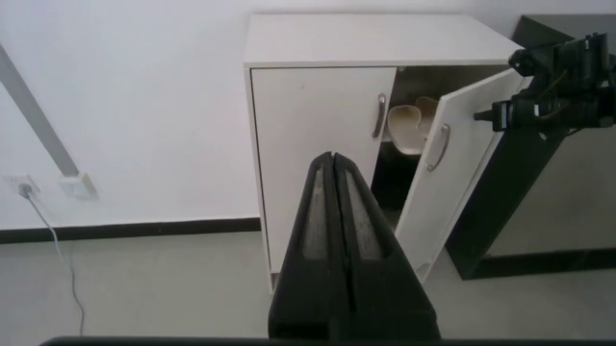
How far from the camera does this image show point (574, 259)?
3.569ft

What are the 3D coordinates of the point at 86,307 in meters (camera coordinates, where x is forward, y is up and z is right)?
(0.947, -0.394, -0.668)

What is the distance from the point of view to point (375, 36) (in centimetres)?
57.1

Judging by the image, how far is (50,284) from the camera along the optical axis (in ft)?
3.25

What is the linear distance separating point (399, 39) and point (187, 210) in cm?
84.1

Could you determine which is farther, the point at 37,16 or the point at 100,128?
the point at 100,128

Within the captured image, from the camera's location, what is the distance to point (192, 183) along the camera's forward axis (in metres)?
0.98

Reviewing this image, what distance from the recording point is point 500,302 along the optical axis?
3.341ft

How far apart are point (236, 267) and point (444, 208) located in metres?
0.69

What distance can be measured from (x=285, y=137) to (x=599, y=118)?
42.3cm

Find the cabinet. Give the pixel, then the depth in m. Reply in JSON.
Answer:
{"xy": [374, 38], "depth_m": 0.557}

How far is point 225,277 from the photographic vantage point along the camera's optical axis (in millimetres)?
1025

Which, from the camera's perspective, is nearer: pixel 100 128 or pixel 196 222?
pixel 100 128

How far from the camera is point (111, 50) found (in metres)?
0.70

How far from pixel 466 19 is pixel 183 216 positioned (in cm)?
99.1

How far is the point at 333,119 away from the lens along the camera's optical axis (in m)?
0.55

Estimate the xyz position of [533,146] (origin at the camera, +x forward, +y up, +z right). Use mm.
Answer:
(705, 69, 510)

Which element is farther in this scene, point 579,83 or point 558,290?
point 558,290
